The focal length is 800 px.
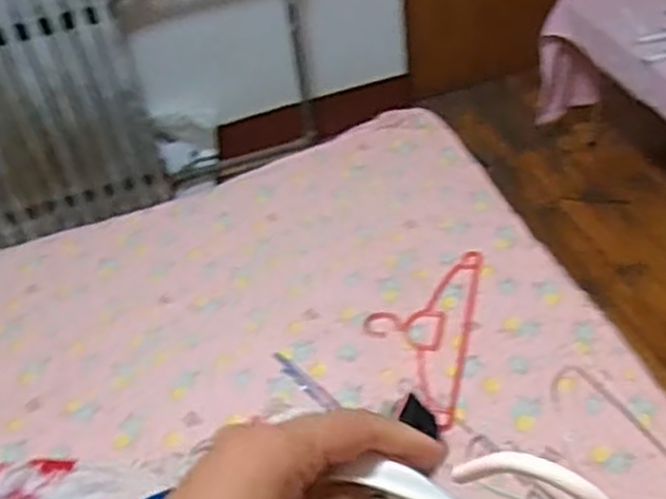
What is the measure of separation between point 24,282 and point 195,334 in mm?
448

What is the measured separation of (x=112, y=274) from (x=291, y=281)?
0.40 metres

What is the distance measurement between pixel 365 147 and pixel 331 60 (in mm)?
799

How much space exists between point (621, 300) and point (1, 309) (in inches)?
65.25

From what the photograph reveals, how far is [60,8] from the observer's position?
7.187 feet

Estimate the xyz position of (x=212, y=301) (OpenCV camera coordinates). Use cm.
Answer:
(-25.0, 10.8, 167.4)

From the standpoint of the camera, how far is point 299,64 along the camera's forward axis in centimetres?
262.8

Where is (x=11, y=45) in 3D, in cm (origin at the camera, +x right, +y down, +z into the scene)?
(-87.9, -55.6, 222.3)

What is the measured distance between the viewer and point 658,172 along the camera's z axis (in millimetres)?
2753

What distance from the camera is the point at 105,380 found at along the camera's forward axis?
1.52 metres

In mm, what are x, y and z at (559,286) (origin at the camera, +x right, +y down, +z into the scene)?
(447, 73, 1559)

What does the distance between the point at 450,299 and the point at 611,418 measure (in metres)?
0.41

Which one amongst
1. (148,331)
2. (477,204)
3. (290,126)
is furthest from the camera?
(290,126)

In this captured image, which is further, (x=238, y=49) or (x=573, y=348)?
(x=238, y=49)

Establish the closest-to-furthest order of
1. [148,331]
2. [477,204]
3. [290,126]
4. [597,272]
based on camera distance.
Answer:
[148,331], [477,204], [597,272], [290,126]

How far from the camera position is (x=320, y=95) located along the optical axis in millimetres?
2764

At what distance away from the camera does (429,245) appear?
1.72 meters

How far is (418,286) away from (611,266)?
1009 millimetres

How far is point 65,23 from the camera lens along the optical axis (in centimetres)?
222.8

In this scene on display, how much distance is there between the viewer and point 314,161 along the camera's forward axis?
202.0cm

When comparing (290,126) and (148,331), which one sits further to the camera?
(290,126)

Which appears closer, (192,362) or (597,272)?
(192,362)

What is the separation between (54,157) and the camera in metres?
2.48
